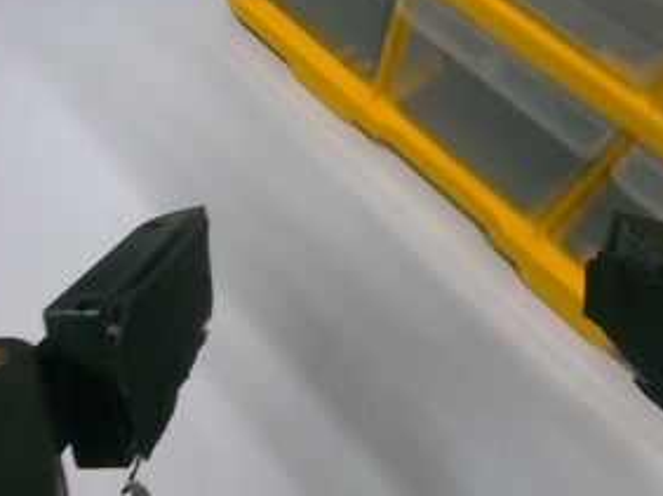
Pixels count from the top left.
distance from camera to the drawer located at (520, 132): 240 mm.
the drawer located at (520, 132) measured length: 108 mm.
